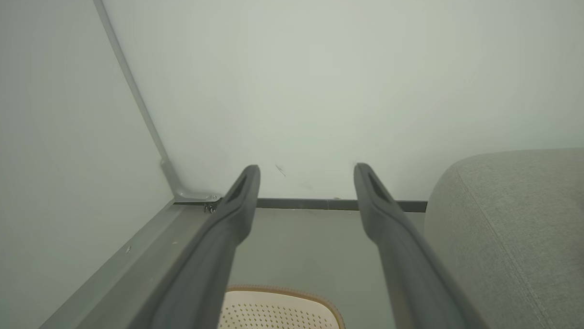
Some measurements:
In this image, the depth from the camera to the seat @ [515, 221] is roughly 29.3 cm.
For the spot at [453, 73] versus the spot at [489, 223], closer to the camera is the spot at [489, 223].
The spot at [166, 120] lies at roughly 94.1 cm from the camera.
